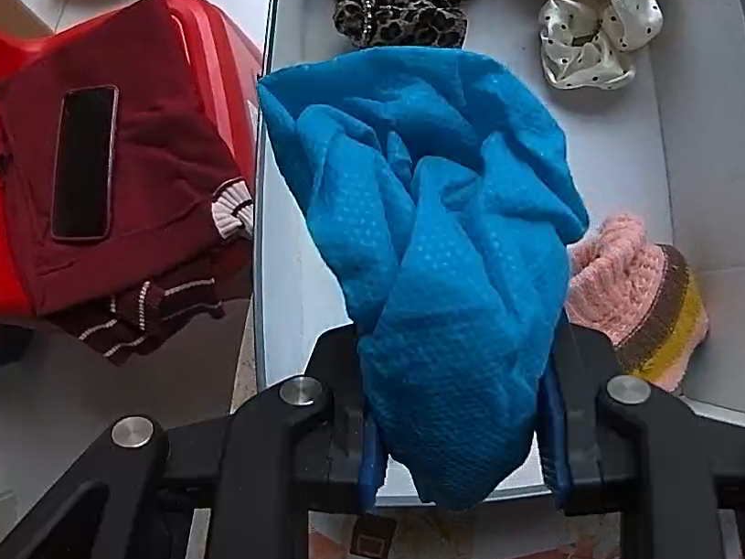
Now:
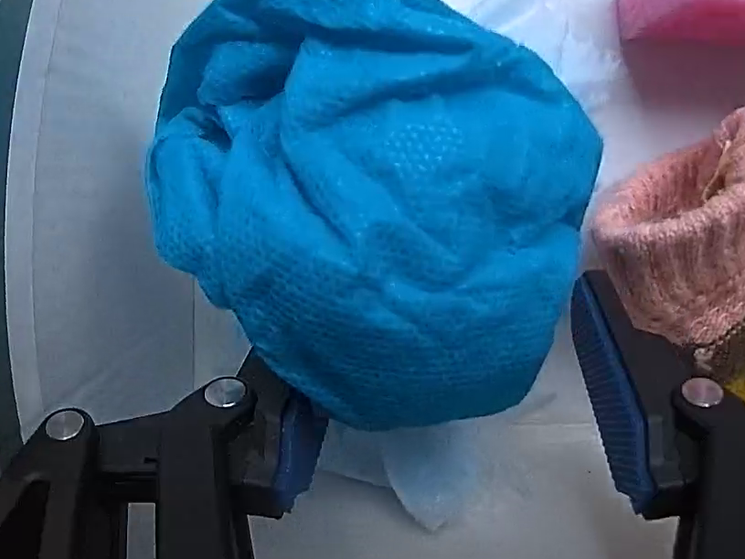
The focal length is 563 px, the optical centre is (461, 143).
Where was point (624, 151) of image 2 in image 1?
hidden
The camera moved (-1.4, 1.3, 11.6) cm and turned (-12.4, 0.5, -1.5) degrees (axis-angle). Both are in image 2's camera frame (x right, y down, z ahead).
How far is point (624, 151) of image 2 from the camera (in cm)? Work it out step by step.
Same point in image 1: hidden, so can't triangulate
Estimated depth ≈ 16.7 cm
